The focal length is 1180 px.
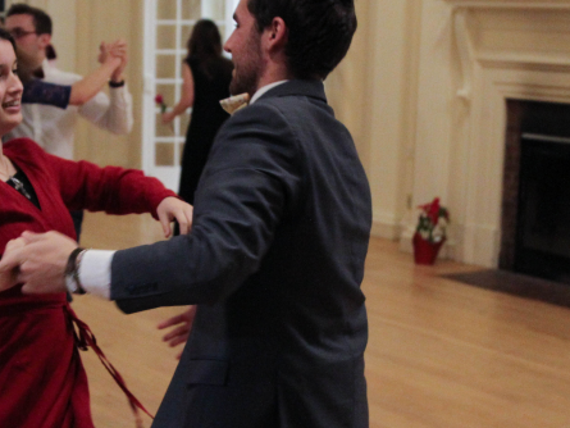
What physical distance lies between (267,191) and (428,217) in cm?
602

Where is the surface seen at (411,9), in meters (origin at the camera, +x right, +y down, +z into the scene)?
(0.86, -1.39, 8.28)

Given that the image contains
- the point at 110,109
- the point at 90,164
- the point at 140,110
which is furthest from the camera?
the point at 140,110

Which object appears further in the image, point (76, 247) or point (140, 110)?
point (140, 110)

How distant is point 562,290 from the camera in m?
7.18

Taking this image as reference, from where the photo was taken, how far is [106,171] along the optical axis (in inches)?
105

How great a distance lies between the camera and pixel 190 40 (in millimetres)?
7598

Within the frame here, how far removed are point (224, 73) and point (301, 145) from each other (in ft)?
18.7

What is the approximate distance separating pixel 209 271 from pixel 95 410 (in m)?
3.03

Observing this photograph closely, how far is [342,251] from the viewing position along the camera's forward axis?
1995 mm

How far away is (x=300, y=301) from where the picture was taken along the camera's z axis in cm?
195

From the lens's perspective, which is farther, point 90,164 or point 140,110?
point 140,110

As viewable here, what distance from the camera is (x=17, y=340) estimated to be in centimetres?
229

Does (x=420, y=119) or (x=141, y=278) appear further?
(x=420, y=119)

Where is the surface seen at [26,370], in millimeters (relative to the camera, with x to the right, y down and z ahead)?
(-507, 307, 2281)

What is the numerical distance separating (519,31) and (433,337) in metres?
2.39

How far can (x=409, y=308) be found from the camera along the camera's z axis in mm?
6540

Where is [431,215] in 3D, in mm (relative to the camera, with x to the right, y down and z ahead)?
(936, 15, 7769)

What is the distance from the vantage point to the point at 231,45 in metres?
2.05

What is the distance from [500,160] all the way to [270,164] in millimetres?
6059

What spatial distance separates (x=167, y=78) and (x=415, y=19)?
277cm

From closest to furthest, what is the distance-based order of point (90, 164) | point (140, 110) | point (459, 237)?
point (90, 164)
point (459, 237)
point (140, 110)

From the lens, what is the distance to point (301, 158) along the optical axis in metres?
1.88
